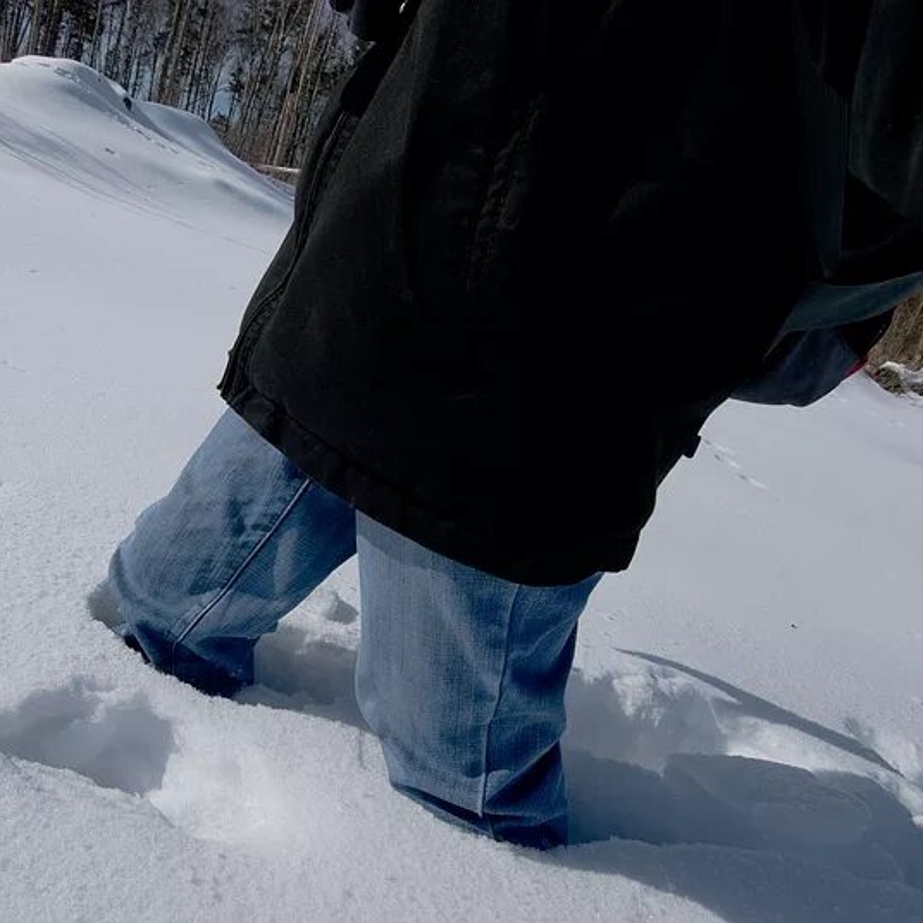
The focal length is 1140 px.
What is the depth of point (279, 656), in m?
1.330
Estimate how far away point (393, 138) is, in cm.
85.7
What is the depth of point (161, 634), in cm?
115.6
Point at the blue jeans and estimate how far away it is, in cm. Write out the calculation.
Position in the image: (412, 644)
Edge pixels: (154, 507), (560, 755)
Span in pixels = √((560 - 154)² + (755 - 507)²) = 476 px
Actual span ≈ 43.9 cm
Depth = focal length · actual span / span in pixels = 1140 · 43.9 / 476 = 105.1 cm
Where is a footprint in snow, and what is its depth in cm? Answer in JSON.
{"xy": [143, 760], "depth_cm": 108.1}
